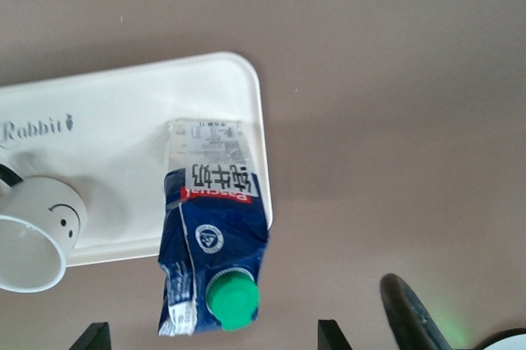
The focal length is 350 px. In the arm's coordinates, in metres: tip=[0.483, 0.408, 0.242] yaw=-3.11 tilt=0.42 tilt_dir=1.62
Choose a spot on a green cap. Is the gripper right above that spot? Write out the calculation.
Green cap: pixel (233, 294)
Where the gripper would land: (214, 316)
Error right in the picture ~ 0.009 m
Error up in the picture ~ 0.011 m
Picture right, in the arm's axes = (cos(yaw), sin(yaw)) = (cos(-3.11), sin(-3.11)) = (-1.000, -0.032)
Picture up, in the arm's axes = (-sin(yaw), cos(yaw)) = (0.032, -1.000)
Move = error right * picture right + error up * picture up = 0.009 * (-1.000, -0.032) + 0.011 * (0.032, -1.000) = (-0.009, -0.011) m
New position = tip + move = (0.483, 0.408) + (-0.009, -0.011) = (0.474, 0.397) m
Length of the move = sqrt((-0.009)**2 + (-0.011)**2) = 0.014 m
Lined up (within 0.02 m)? 0.014 < 0.02, so yes
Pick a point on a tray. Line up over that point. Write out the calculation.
Tray: pixel (91, 131)
Where the gripper would land: (214, 316)
Error right in the picture ~ -0.135 m
Error up in the picture ~ 0.010 m
Picture right, in the arm's axes = (cos(yaw), sin(yaw)) = (cos(-3.11), sin(-3.11)) = (-1.000, -0.032)
Picture up, in the arm's axes = (-sin(yaw), cos(yaw)) = (0.032, -1.000)
Move = error right * picture right + error up * picture up = -0.135 * (-1.000, -0.032) + 0.010 * (0.032, -1.000) = (0.135, -0.006) m
New position = tip + move = (0.483, 0.408) + (0.135, -0.006) = (0.618, 0.402) m
Length of the move = sqrt(0.135**2 + (-0.006)**2) = 0.135 m
Lined up before the move (within 0.02 m)? 0.135 >= 0.02, so no
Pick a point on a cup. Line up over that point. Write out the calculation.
Cup: pixel (18, 244)
Where the gripper would land: (214, 316)
Error right in the picture ~ -0.217 m
Error up in the picture ~ -0.094 m, ignoring height (the point only appears above the landing spot because of the viewpoint)
Picture right, in the arm's axes = (cos(yaw), sin(yaw)) = (cos(-3.11), sin(-3.11)) = (-1.000, -0.032)
Picture up, in the arm's axes = (-sin(yaw), cos(yaw)) = (0.032, -1.000)
Move = error right * picture right + error up * picture up = -0.217 * (-1.000, -0.032) + (-0.094) * (0.032, -1.000) = (0.214, 0.101) m
New position = tip + move = (0.483, 0.408) + (0.214, 0.101) = (0.697, 0.509) m
Length of the move = sqrt(0.214**2 + 0.101**2) = 0.237 m
Lined up before the move (within 0.02 m)? 0.237 >= 0.02, so no
